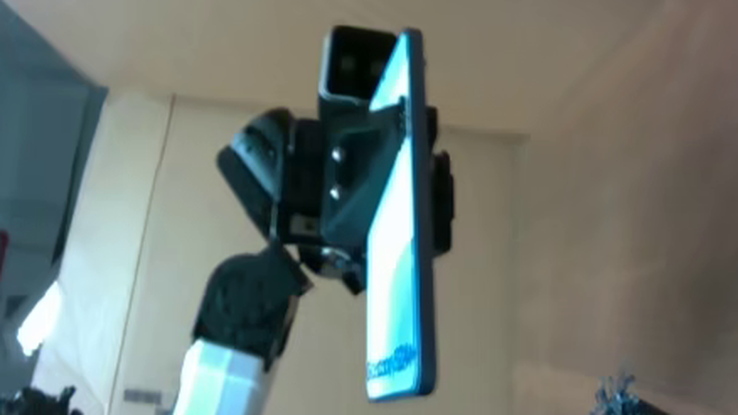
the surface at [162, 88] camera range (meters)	0.925
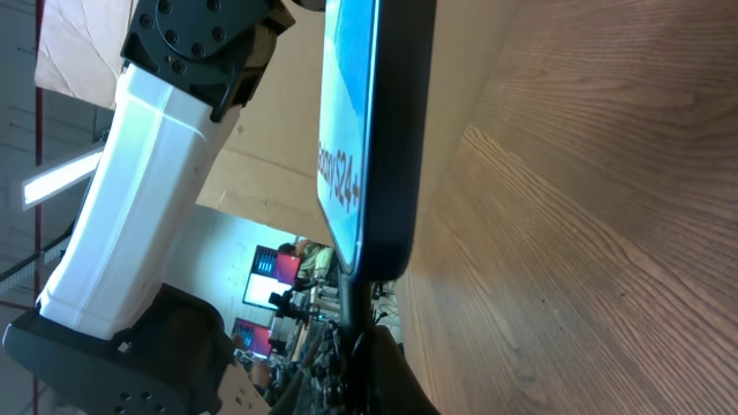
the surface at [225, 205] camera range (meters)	0.922
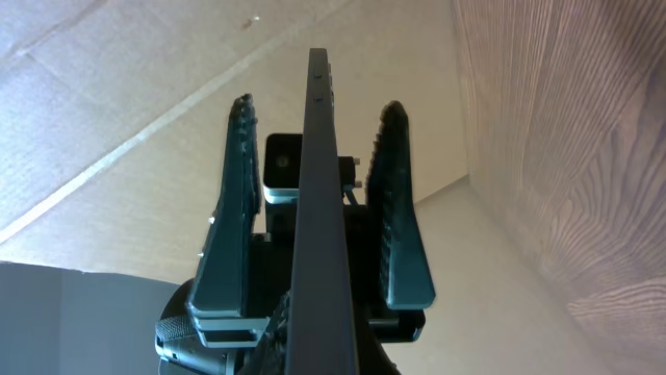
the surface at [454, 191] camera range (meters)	1.015
